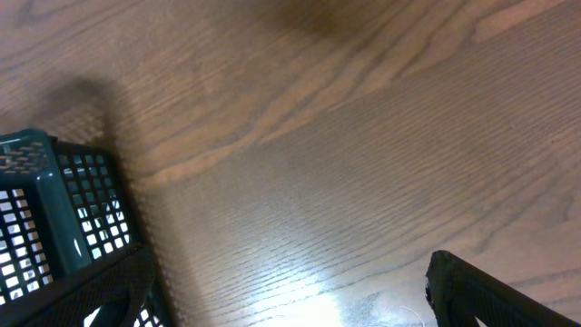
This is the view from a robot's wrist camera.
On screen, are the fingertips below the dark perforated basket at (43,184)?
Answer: Yep.
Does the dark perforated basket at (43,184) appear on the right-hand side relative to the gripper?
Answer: nope
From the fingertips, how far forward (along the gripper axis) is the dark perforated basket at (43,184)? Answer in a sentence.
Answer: Looking down the gripper's axis, the fingertips are behind the dark perforated basket at (43,184) by 21.0 centimetres.
